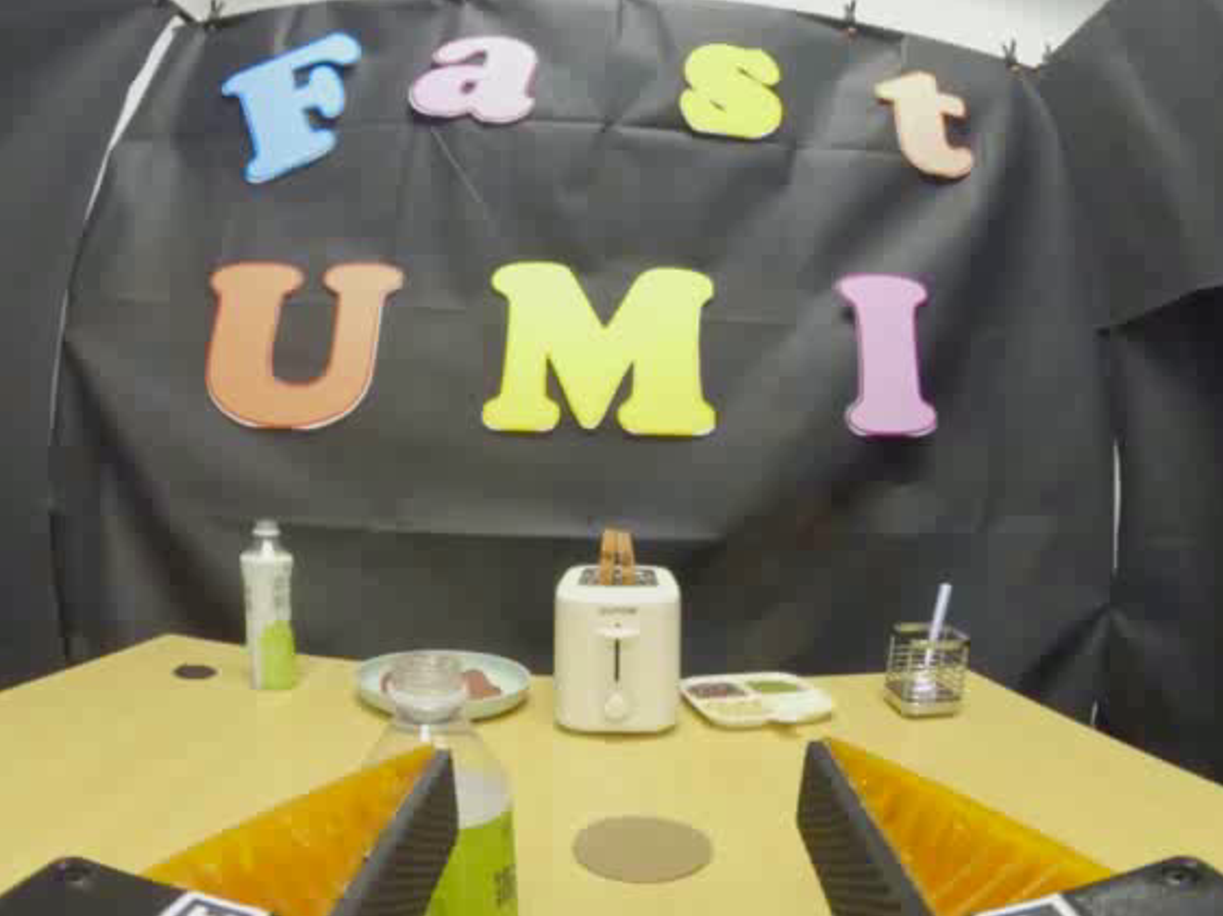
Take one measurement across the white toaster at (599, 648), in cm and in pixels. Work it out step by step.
Real span: about 11.7 cm
Edges: (556, 648), (680, 648)
Span in pixels = 680 - 556 = 124 px
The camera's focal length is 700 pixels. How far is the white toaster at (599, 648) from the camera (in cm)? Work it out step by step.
Distance from the camera = focal length * real span / span in pixels = 700 * 11.7 / 124 = 66.0 cm
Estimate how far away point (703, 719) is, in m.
0.688
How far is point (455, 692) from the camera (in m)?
0.223
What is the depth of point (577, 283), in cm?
98.2
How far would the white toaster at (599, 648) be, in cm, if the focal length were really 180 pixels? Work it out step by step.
Distance from the camera = focal length * real span / span in pixels = 180 * 11.7 / 124 = 17.0 cm
